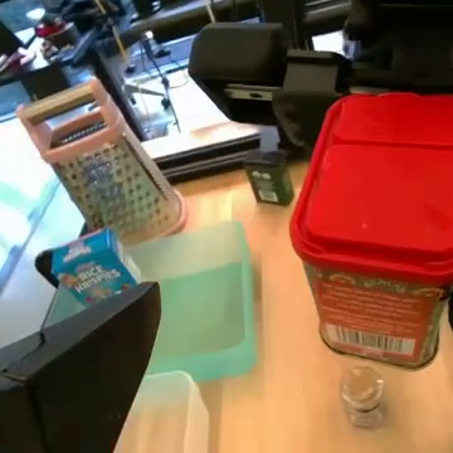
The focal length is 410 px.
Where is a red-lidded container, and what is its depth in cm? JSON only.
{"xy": [385, 215], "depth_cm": 10.8}
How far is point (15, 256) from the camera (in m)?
2.175
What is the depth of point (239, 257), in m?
0.571
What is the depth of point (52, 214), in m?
2.366
